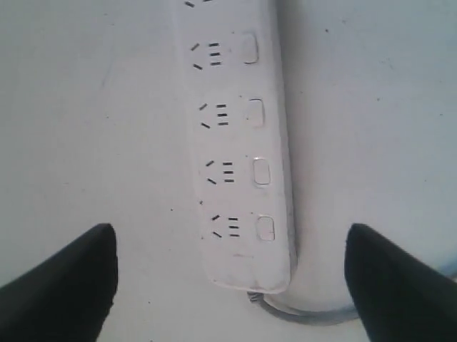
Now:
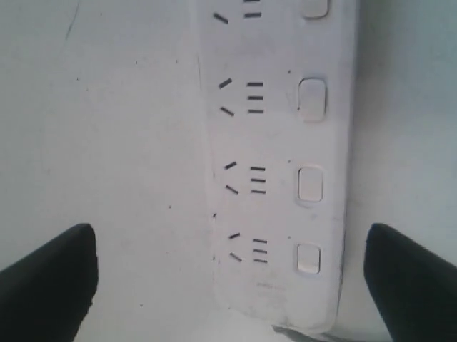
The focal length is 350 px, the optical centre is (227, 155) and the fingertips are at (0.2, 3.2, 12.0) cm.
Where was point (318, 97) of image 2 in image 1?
[258, 111]
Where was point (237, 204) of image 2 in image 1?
[215, 192]
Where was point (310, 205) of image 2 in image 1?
[263, 186]
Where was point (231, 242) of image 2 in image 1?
[213, 223]
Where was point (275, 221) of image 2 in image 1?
[241, 202]
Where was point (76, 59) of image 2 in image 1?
[107, 102]
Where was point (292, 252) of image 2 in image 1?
[255, 224]
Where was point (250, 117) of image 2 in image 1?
[220, 128]
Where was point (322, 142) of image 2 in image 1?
[265, 140]
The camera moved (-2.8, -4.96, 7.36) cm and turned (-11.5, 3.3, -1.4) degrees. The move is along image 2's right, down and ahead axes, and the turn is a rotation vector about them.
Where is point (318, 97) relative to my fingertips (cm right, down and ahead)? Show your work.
Same point in image 1: (258, 111)
Lens distortion: small
With the camera's turn undone = (258, 111) rotated by (11.5, -3.3, 1.4) degrees = (241, 38)
Disparity in x = 241 − 318 = -77 px
Pixels from centre = 241 − 227 = 14 px
Depth = (focal length × move right − pixels from centre × move ahead) / disparity = (350 × (-2.8) − 14 × 7.36) / (-77) = (-980 − 103.04) / (-77) = -1083.04 / (-77) = 14.1 cm
Right of the camera = (x − centre x) × depth / focal length = (318 − 227) × 14.1 / 350 = 3.7 cm
Down from the camera = (y − centre y) × depth / focal length = (97 − 155) × 14.1 / 350 = -2.3 cm
Offset = (right, down, depth) − fingertips = (3.7, -2.3, 14.1) − (0.2, 3.2, 12.0) = (3.5, -5.5, 2.1) cm
Between the fingers? no
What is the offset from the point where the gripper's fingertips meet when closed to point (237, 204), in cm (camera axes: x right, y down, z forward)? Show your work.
Same point in image 1: (215, 192)
Lens distortion: small
With the camera's turn undone = (215, 192) rotated by (11.5, -3.3, 1.4) degrees = (195, 121)
Disparity in y = 121 − 204 = -83 px
Pixels from centre = 121 − 155 = -34 px
Depth = (focal length × move down − pixels from centre × move ahead) / disparity = (350 × (-4.96) − (-34) × 7.36) / (-83) = (-1736 − (-250.24)) / (-83) = -1485.76 / (-83) = 17.9 cm
Right of the camera = (x − centre x) × depth / focal length = (237 − 227) × 17.9 / 350 = 0.5 cm
Down from the camera = (y − centre y) × depth / focal length = (204 − 155) × 17.9 / 350 = 2.5 cm
Offset = (right, down, depth) − fingertips = (0.5, 2.5, 17.9) − (0.2, 3.2, 12.0) = (0.3, -0.7, 5.9) cm
Between the fingers? no
